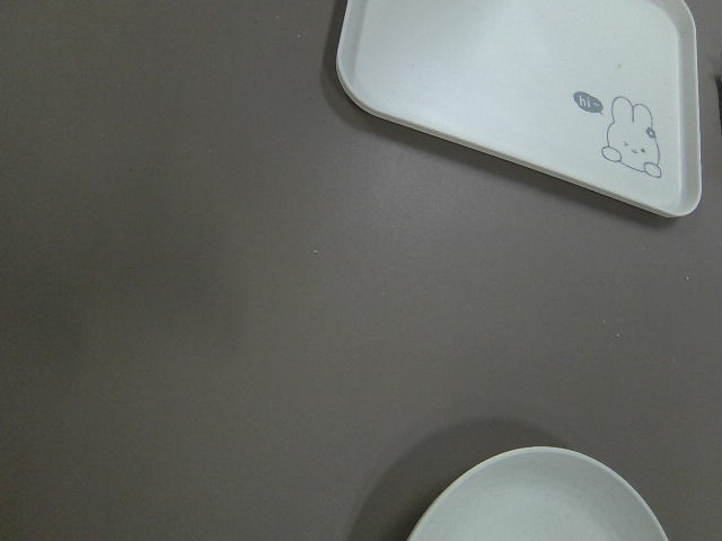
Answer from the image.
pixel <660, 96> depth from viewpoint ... 44 cm
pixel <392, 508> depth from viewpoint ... 29 cm
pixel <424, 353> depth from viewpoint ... 32 cm
